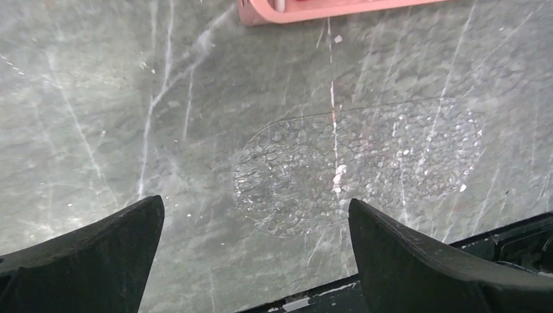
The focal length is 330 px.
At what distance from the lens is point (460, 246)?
427 millimetres

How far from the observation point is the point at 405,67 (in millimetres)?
337

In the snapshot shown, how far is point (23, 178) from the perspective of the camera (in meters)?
0.242

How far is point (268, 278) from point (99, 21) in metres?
0.273

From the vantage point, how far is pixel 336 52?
307mm

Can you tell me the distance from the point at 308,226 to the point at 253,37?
18.8 cm

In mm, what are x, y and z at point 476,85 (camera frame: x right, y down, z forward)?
(223, -80, 374)

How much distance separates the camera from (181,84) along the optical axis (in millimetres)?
266

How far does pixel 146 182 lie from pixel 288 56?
0.163m

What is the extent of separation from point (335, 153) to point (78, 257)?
0.896 ft

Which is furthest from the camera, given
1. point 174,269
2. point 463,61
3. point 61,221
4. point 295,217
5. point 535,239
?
point 535,239

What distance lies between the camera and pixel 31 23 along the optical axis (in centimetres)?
22.4

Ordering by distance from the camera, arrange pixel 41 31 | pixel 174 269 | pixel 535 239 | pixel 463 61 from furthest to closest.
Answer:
1. pixel 535 239
2. pixel 463 61
3. pixel 174 269
4. pixel 41 31

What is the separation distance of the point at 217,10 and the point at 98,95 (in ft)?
0.375

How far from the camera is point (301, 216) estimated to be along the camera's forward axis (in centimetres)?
33.2

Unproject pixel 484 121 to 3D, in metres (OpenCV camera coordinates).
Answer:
(0.244, -0.041, 0.391)

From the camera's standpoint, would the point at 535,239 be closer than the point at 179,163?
No

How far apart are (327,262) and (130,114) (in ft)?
0.814

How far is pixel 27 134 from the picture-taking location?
9.32 inches

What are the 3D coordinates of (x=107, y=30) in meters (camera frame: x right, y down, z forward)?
(-0.125, -0.093, 0.240)

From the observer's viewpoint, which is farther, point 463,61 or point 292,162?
point 463,61

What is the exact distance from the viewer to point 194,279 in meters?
0.309

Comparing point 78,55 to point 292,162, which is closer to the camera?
point 78,55
